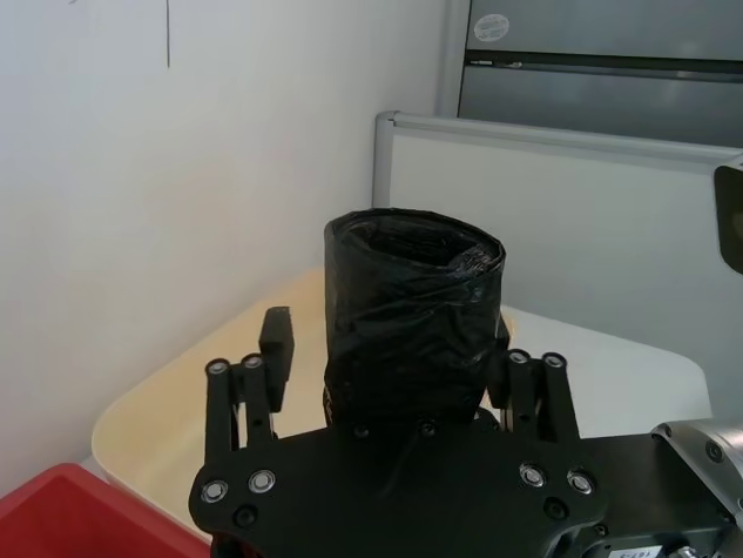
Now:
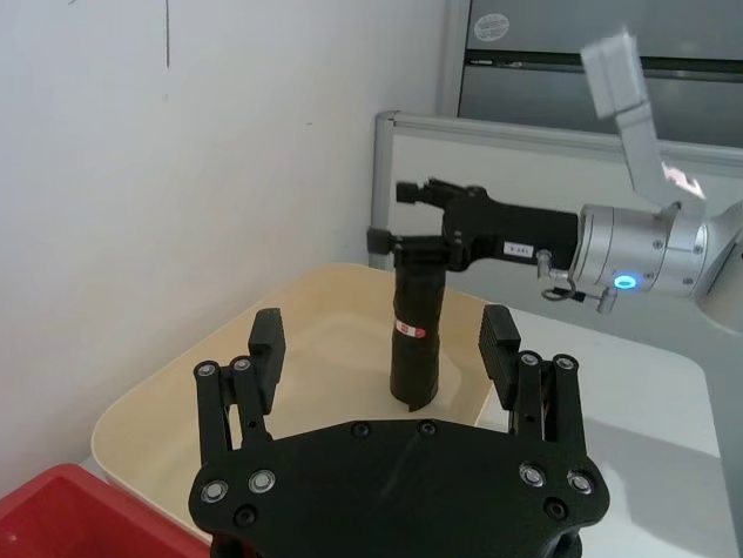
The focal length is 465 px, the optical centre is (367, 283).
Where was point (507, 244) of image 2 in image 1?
moved
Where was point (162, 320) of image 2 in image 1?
[162, 319]
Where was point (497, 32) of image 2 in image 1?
[497, 32]
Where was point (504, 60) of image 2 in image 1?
[504, 60]
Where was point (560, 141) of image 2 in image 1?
[560, 141]
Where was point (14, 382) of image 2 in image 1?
[14, 381]
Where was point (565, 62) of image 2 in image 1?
[565, 63]
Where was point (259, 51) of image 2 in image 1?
[260, 50]
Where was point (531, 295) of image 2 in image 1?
[531, 295]
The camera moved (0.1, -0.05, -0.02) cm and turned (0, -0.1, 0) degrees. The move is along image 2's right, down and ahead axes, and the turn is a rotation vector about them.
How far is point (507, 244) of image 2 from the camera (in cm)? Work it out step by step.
Match in image 1: it moved, so can't triangulate
Depth ≈ 33.0 cm
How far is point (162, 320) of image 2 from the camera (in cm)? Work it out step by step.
Match in image 1: (162, 319)
Lens distortion: small
With the camera's turn undone = (162, 319) rotated by (0, 0.1, 0) degrees = (163, 319)
Shift in x = 163 − 162 = 1 px, too small to triangulate
Depth ≈ 45.9 cm
